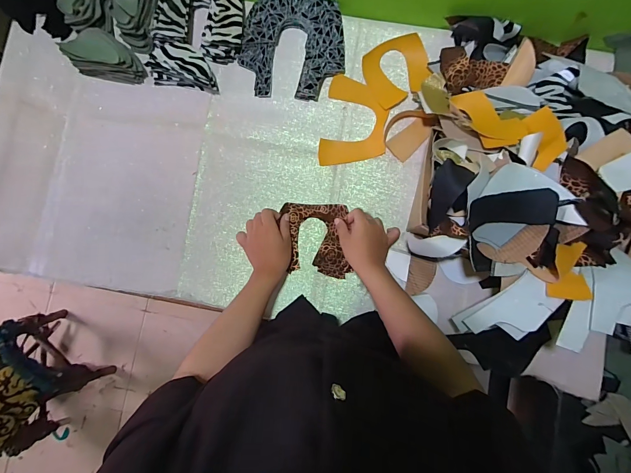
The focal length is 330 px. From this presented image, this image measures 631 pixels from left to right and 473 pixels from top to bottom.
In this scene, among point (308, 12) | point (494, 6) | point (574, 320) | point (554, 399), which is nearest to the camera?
point (574, 320)

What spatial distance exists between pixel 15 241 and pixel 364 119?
0.712m

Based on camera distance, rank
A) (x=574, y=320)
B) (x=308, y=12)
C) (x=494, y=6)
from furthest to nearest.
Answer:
(x=308, y=12)
(x=494, y=6)
(x=574, y=320)

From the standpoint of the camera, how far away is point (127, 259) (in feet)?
2.026

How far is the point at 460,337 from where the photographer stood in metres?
0.585

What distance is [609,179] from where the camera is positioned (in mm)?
448

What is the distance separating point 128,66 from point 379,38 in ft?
1.540

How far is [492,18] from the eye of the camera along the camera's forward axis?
583 millimetres

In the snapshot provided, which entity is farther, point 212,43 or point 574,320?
point 212,43

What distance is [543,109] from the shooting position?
508mm

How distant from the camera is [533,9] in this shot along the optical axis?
554 mm

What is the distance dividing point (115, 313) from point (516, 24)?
159.2cm

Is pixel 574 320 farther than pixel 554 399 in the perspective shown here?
No

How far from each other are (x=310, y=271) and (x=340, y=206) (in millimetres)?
131

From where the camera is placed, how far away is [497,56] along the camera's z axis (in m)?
0.577

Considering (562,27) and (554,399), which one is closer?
(562,27)

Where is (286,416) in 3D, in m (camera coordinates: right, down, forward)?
(-0.023, 0.143, 0.260)

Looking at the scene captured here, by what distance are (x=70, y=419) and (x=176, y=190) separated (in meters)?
1.343

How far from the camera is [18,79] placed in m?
0.643

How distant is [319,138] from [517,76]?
0.357 metres

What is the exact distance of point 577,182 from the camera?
461 millimetres

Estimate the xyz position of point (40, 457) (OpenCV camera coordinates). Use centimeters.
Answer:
(-115.8, 93.1, 138.8)

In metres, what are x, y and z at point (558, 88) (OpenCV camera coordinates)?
(0.398, -0.242, 0.538)
